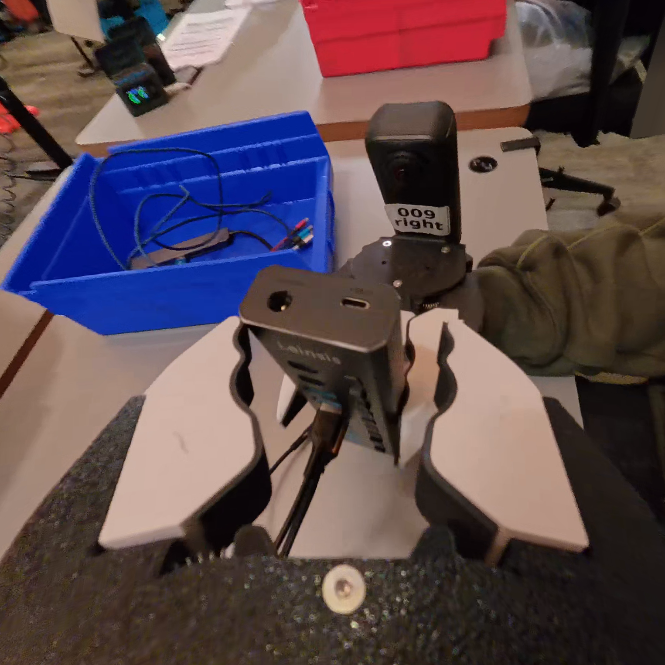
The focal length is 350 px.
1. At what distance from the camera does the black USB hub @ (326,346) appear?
4.2 inches
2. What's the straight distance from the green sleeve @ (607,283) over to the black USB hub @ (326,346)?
10.0 inches
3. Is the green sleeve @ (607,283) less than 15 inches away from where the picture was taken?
yes
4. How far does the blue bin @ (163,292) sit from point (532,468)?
13.4 inches
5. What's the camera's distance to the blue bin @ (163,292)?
13.3 inches
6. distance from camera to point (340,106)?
22.3 inches
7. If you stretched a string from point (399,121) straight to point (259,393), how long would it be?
10.0 inches
